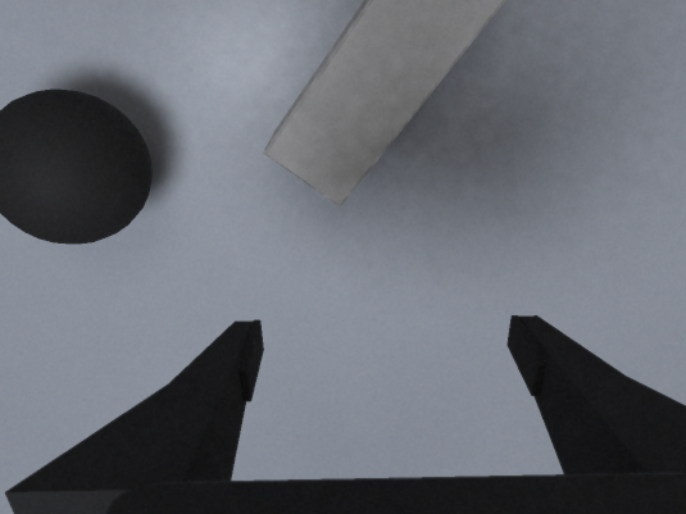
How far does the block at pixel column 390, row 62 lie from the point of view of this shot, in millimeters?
201
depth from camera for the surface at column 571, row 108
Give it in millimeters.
248
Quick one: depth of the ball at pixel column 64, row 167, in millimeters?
198
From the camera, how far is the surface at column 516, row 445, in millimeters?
354
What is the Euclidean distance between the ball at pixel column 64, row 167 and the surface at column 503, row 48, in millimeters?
194
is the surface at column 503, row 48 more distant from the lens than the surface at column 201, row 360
Yes
